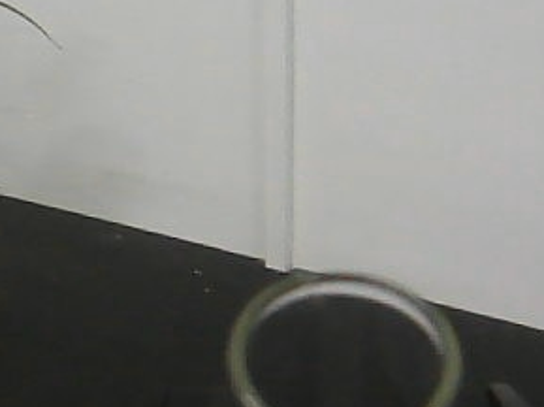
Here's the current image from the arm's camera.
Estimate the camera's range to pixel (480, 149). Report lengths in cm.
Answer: about 82.6 centimeters
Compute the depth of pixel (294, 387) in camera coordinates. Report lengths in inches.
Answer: about 3.8 inches
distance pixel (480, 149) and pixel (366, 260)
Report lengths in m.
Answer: about 0.174 meters
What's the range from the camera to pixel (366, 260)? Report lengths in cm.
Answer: about 92.8 centimeters
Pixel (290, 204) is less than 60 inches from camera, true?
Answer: yes
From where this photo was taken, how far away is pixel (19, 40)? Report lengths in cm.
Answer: about 104.8 centimeters
